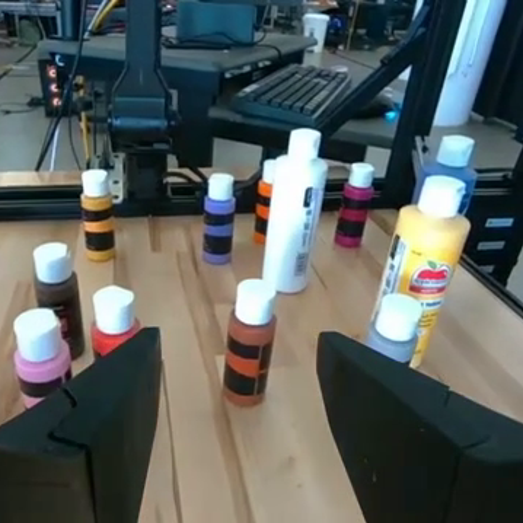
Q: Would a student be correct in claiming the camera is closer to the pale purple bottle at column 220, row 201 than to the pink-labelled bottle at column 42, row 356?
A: No
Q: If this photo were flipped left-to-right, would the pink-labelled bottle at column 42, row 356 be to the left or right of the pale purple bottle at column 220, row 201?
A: Right
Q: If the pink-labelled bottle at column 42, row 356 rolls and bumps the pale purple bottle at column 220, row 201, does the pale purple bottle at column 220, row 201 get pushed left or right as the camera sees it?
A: Right
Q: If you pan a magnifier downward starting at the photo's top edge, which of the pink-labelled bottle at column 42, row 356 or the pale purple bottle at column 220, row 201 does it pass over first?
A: The pale purple bottle
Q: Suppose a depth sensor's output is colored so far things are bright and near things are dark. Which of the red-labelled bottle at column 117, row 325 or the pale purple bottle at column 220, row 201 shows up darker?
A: The red-labelled bottle
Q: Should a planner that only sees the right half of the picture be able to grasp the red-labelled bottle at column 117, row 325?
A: No
